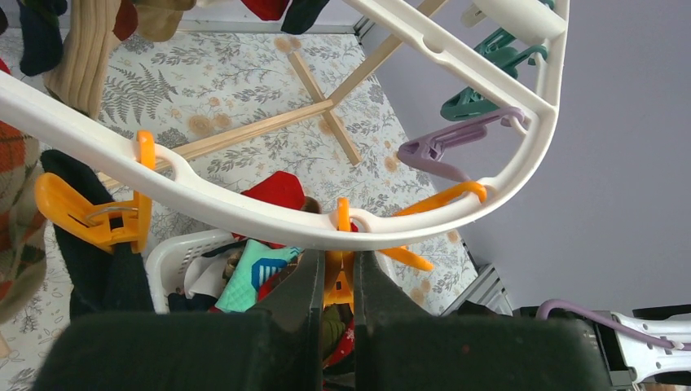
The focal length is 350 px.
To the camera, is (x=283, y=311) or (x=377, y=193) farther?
(x=377, y=193)

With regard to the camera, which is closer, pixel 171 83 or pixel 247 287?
pixel 247 287

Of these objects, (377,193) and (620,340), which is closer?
(620,340)

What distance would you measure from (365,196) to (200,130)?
0.346 meters

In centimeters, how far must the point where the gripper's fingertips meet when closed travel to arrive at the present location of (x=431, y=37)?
10.6

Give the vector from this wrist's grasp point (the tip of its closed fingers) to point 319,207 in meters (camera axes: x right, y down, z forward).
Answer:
(-0.037, -0.007, 0.344)

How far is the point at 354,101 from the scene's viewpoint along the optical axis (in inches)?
32.80

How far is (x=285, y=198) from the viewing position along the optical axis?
455 millimetres

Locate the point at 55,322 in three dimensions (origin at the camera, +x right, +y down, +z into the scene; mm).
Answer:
(-330, 140, 391)

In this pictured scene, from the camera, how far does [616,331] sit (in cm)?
32.7

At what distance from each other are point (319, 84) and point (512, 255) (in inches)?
24.97

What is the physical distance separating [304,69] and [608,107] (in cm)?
59.7

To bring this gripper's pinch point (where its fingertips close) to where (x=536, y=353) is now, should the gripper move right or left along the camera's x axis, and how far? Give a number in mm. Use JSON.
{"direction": "right", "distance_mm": 19}

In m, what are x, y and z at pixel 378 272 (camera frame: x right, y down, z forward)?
(0.009, 0.022, 0.103)

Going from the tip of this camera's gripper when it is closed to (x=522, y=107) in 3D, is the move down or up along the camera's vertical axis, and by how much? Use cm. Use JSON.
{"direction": "up", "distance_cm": 6.5}

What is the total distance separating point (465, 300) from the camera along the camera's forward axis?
2.689ft

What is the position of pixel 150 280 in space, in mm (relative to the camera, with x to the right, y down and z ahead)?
(-209, 86, 369)

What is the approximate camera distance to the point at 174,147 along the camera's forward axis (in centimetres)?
54.0

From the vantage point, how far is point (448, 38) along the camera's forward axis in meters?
0.165

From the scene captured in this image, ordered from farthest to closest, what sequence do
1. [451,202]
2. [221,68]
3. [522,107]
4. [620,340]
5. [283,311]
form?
1. [221,68]
2. [620,340]
3. [522,107]
4. [451,202]
5. [283,311]

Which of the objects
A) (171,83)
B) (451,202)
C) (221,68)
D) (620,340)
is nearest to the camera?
(451,202)

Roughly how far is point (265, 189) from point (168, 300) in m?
0.170

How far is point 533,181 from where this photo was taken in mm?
792

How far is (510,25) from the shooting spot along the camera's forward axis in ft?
0.713

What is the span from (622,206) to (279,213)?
0.810 meters

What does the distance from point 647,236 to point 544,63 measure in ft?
2.237

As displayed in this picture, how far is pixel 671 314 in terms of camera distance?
0.429 m
